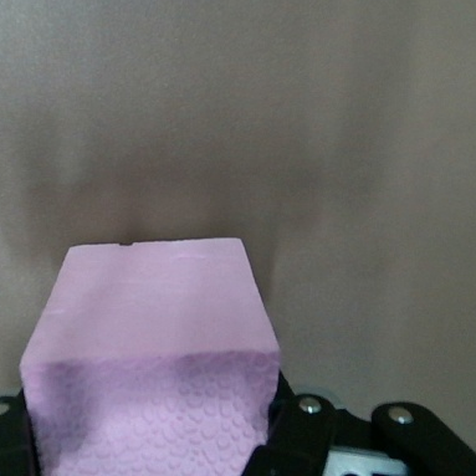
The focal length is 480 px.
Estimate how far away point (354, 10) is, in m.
0.162
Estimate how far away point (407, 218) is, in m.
0.185
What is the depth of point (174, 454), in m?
0.118
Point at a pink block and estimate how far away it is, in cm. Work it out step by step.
Location: (149, 367)
Edges: (22, 357), (279, 357)
Apparent size = 279 - 22 = 257 px
Physical size ~ 6.0 cm
Depth = focal length * physical size / apparent size = 480 * 6.0 / 257 = 11.2 cm
